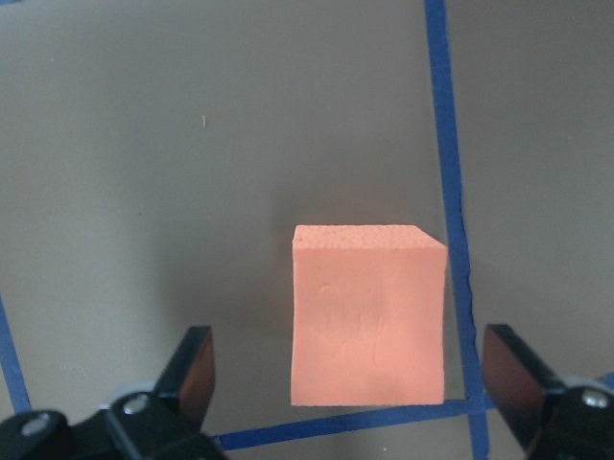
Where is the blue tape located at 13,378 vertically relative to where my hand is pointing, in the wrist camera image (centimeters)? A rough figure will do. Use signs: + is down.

6

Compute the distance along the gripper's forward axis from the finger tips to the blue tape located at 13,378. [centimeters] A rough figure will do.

7

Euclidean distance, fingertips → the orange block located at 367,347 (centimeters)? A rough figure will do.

2

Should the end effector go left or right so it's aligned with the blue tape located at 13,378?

left

